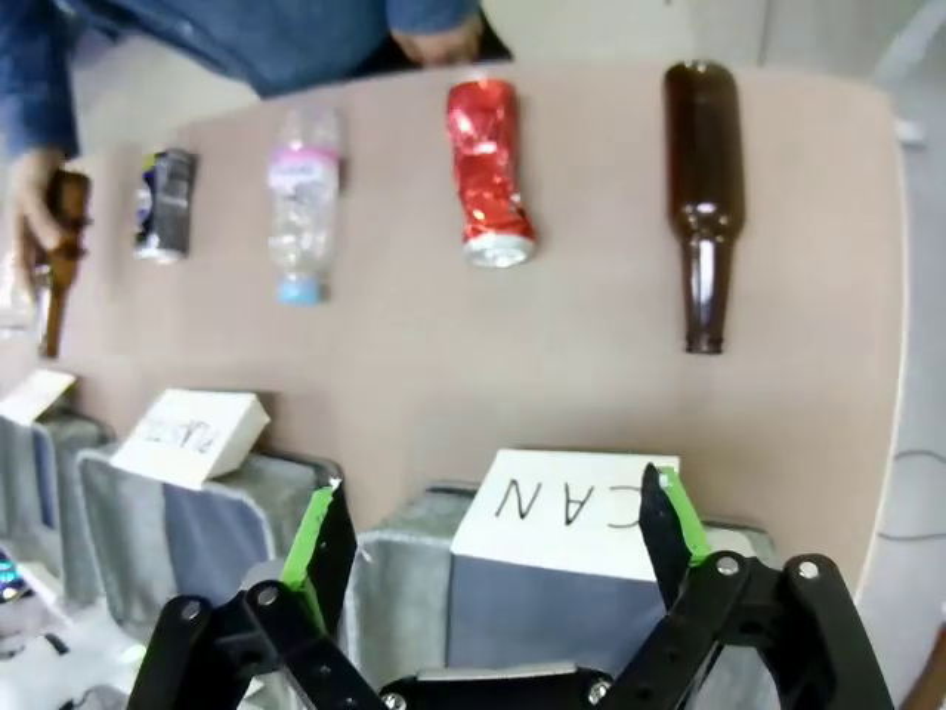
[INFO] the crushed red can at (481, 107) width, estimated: 4.2 cm
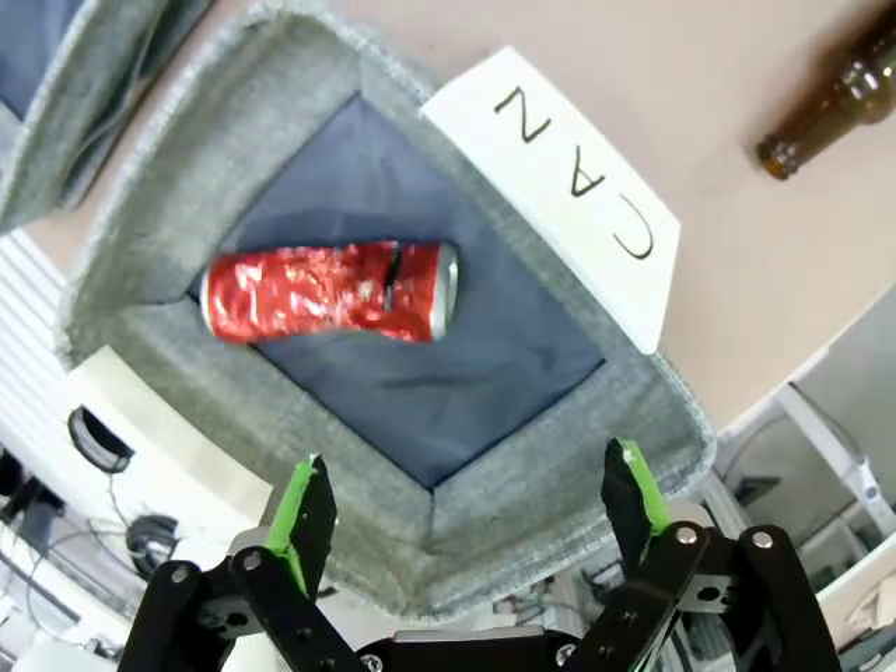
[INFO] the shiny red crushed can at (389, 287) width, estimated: 4.2 cm
